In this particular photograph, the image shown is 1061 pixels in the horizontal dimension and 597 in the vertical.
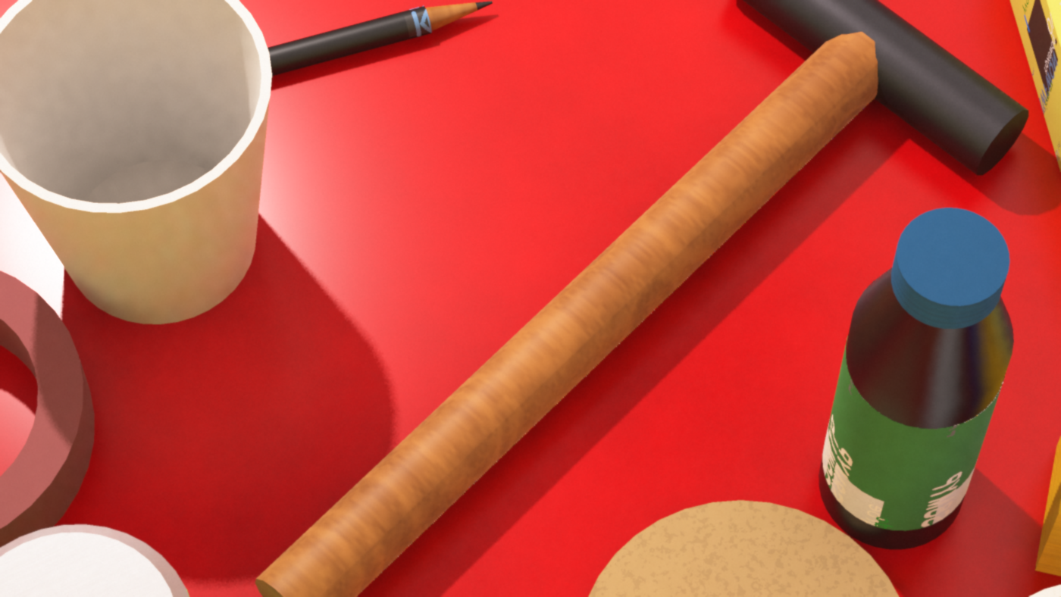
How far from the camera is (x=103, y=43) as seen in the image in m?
0.848

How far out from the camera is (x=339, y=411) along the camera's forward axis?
857 millimetres

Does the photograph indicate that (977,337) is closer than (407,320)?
Yes

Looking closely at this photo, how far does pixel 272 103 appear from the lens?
0.912 meters

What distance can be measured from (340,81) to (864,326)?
0.800ft

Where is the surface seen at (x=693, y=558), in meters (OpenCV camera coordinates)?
(0.050, 0.080, 0.828)

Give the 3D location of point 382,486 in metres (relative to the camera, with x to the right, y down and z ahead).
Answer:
(-0.045, 0.057, 0.816)

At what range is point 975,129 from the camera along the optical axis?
2.880ft

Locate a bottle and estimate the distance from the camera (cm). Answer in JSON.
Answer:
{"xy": [918, 382], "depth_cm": 74.0}

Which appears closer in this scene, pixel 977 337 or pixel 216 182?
pixel 977 337

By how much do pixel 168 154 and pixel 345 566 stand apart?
0.551 ft

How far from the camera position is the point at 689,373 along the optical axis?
863mm

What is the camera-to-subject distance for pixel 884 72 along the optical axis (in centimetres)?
89.1

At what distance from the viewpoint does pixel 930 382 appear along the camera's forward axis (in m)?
0.739

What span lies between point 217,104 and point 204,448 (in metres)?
0.110

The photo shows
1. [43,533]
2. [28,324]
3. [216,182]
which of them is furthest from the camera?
[28,324]

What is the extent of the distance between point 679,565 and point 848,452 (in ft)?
0.223

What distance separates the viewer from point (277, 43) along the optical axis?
92.3cm
